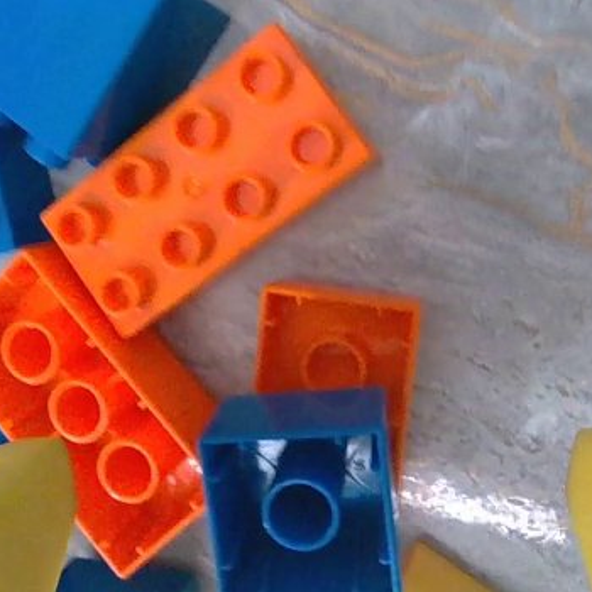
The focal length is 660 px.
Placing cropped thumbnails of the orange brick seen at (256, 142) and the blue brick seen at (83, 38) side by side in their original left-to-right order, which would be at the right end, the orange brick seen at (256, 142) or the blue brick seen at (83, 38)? the orange brick
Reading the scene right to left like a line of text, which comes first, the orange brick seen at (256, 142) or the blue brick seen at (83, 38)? the orange brick
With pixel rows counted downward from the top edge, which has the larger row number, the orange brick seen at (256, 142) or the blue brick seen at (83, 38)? the orange brick
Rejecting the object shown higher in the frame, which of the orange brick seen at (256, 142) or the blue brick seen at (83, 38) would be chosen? the orange brick
